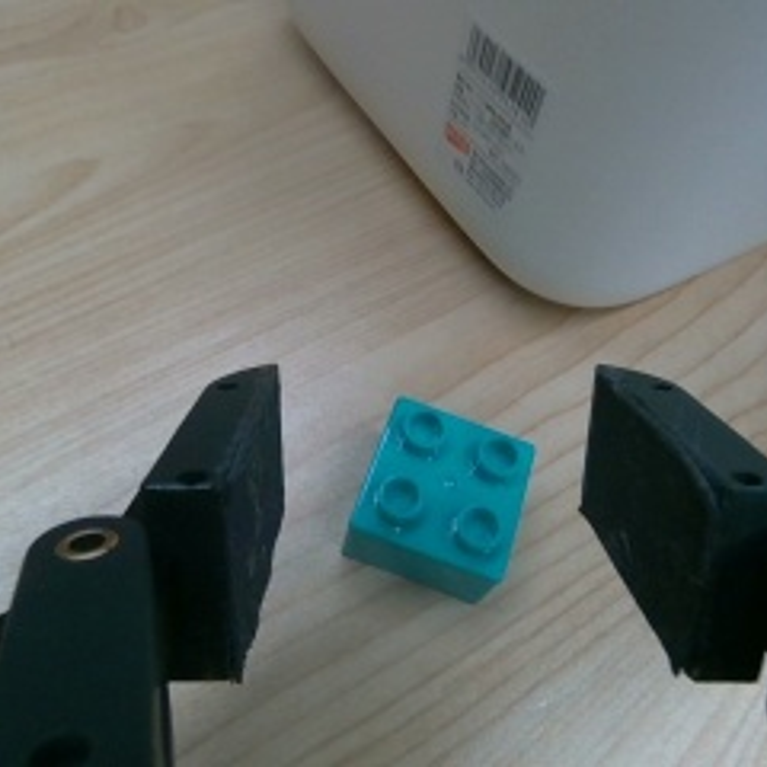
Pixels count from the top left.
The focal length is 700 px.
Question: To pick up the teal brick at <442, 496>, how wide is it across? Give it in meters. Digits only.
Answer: 0.032

